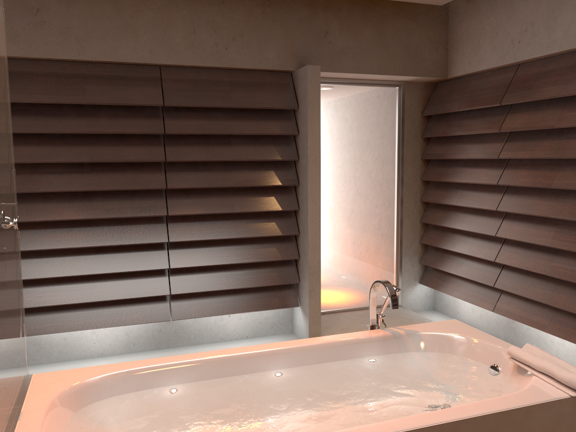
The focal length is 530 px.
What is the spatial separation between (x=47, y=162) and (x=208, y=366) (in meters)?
1.96

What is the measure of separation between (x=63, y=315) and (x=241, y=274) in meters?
1.26

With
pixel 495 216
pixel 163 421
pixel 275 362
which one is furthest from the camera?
pixel 495 216

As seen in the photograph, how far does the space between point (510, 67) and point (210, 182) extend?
2.34 metres

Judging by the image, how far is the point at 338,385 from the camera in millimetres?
2157

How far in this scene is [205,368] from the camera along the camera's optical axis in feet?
7.33

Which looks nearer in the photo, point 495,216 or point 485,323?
point 495,216

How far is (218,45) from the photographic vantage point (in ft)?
12.4

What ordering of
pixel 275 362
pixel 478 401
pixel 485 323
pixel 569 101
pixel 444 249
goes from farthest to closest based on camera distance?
pixel 444 249, pixel 485 323, pixel 569 101, pixel 275 362, pixel 478 401

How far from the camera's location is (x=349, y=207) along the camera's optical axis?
456cm

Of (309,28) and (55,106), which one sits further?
(309,28)

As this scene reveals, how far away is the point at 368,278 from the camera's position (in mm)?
4690

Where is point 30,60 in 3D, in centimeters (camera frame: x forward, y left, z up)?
(346, 168, 102)

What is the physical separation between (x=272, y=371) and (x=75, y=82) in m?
2.37

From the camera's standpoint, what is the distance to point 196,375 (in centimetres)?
221

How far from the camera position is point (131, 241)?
11.9ft

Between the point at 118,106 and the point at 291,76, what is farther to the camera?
the point at 291,76

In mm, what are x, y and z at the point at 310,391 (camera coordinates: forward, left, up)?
(2106, -92, -701)

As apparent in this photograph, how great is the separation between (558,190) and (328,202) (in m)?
1.78

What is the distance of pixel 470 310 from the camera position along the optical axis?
14.5 feet

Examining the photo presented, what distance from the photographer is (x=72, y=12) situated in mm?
3445

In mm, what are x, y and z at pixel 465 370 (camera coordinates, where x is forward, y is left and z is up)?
(2294, -775, -674)

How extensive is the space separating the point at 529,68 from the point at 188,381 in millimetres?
3057
